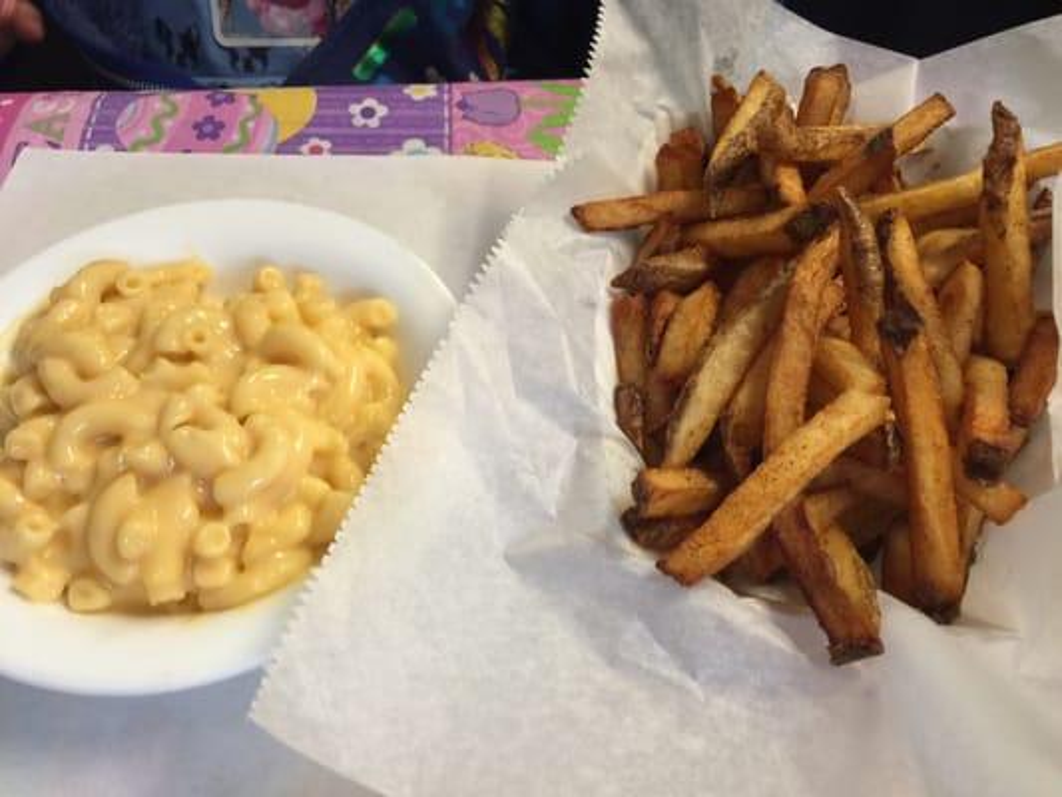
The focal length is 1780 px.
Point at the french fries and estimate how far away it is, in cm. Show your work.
Position in the image: (921, 453)
Endpoints: (889, 214), (945, 620)
Size in pixels = √((945 - 889)² + (620 - 214)²) = 410 px
True size ≈ 11.0 cm
Depth = focal length × true size / size in pixels = 1780 × 11.0 / 410 = 47.8 cm
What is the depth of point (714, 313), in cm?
53.7
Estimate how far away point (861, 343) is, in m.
0.506
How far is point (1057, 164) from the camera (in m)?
0.534
